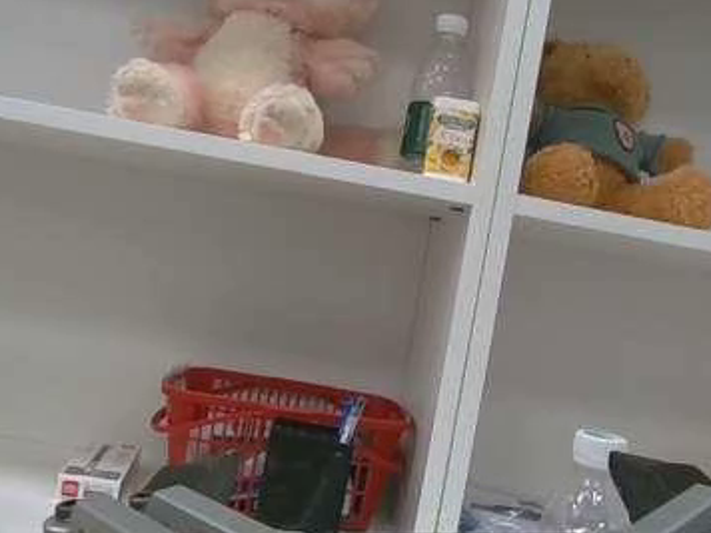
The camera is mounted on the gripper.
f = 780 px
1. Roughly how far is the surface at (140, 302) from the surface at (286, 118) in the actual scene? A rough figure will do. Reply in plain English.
Looks like 33 cm.
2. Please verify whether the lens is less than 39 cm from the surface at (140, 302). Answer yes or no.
no
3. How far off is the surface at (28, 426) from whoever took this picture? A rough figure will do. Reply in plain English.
I'd say 90 cm.
